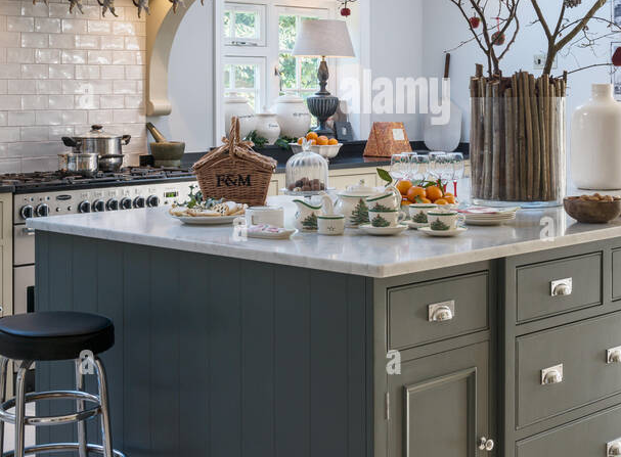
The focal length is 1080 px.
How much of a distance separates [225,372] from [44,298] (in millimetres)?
933

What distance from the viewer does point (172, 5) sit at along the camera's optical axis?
604 cm

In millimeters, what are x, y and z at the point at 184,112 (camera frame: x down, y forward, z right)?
(-695, 6533, -751)

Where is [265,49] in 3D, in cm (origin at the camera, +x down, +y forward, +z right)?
(-118, 713, -30)

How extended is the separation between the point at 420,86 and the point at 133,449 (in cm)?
525

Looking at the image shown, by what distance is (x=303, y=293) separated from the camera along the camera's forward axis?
2.75m

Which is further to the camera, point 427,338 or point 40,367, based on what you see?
point 40,367

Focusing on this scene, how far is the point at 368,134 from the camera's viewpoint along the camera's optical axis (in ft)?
25.5

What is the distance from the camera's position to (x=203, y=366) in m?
3.06

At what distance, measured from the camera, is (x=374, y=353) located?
259 centimetres

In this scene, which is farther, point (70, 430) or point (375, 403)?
point (70, 430)

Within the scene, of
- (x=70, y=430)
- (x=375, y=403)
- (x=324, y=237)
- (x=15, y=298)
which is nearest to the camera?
(x=375, y=403)

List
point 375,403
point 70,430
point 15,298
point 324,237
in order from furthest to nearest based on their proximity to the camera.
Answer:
1. point 15,298
2. point 70,430
3. point 324,237
4. point 375,403

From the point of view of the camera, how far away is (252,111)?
6935 millimetres

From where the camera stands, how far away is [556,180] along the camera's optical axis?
3632 millimetres

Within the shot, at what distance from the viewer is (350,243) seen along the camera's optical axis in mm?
2911

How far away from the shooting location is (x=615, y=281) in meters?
3.32

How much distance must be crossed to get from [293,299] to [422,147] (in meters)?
5.44

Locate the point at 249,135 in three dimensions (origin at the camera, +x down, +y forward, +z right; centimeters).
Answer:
(-58, 674, -38)

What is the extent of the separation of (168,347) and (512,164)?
1.29 m

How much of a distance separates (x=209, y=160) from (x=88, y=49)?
100 inches

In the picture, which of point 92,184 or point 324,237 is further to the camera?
point 92,184

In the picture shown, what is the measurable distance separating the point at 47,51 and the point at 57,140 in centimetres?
48
